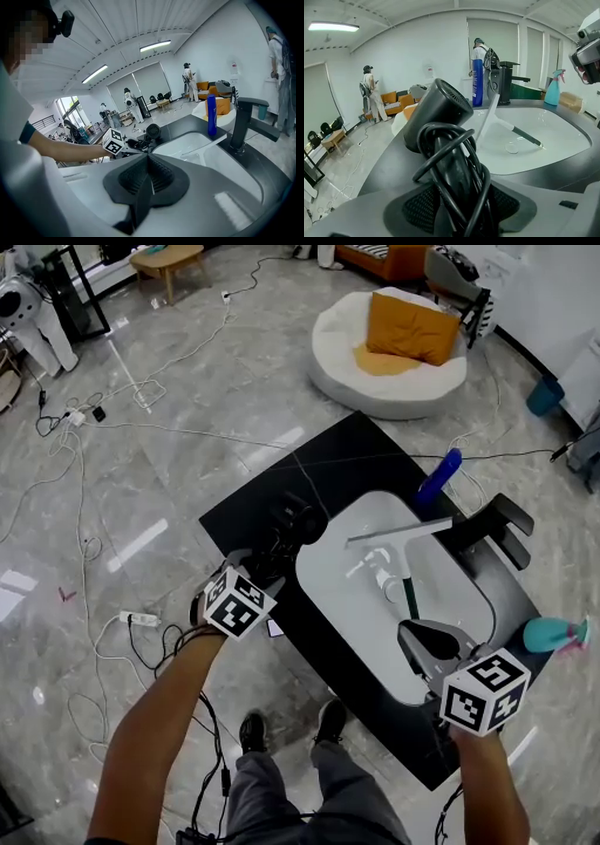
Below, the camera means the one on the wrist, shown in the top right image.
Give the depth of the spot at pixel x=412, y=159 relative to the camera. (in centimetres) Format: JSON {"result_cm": 16.9}
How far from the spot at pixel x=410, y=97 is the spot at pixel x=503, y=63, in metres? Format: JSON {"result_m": 2.844}
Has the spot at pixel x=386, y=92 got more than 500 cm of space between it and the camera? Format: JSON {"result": false}
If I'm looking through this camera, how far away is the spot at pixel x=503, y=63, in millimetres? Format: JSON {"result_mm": 336}
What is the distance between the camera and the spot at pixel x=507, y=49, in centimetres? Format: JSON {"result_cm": 240.1}
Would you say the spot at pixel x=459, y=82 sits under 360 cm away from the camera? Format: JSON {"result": true}
